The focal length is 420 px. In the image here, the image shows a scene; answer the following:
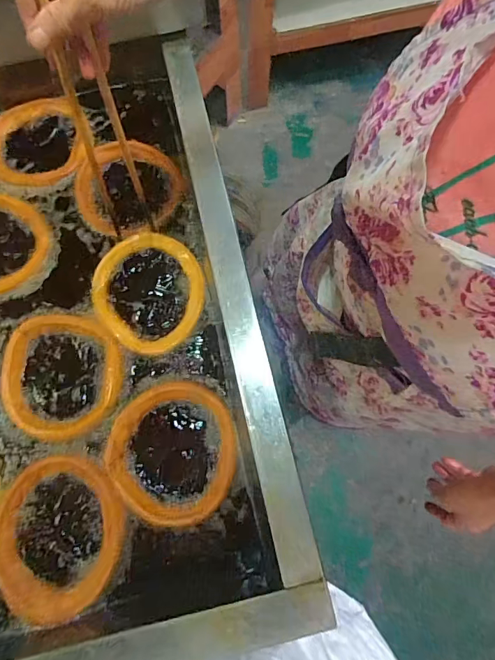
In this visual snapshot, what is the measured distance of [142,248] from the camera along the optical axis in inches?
23.36

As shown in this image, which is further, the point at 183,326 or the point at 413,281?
the point at 183,326

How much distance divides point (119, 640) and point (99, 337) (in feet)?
1.095

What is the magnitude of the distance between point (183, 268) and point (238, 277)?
0.128 m

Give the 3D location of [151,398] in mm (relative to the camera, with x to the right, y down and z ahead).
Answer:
(-129, 85, 561)

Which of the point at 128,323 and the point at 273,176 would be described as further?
the point at 273,176

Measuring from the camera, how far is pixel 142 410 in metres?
0.558

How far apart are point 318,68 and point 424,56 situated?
153.5 cm

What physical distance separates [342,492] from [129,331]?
3.059 ft

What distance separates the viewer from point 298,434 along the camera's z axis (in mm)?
1266

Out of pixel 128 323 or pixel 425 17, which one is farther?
pixel 425 17

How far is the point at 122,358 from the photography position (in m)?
0.570

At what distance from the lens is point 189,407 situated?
56.3 centimetres

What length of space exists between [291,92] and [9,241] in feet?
4.284

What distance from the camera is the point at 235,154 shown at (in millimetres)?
1437

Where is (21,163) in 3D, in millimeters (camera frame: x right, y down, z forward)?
(-370, -275, 640)

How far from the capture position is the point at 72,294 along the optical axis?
0.590 meters

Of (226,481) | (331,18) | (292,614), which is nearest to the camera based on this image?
(292,614)

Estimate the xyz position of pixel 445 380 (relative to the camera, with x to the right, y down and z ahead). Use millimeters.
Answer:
(114, 27, 252)

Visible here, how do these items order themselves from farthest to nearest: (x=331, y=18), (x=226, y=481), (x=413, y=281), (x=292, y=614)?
(x=331, y=18) → (x=226, y=481) → (x=292, y=614) → (x=413, y=281)

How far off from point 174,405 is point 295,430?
74.2 centimetres

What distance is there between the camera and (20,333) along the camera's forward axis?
0.570 meters

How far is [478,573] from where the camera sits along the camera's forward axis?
1.271 m
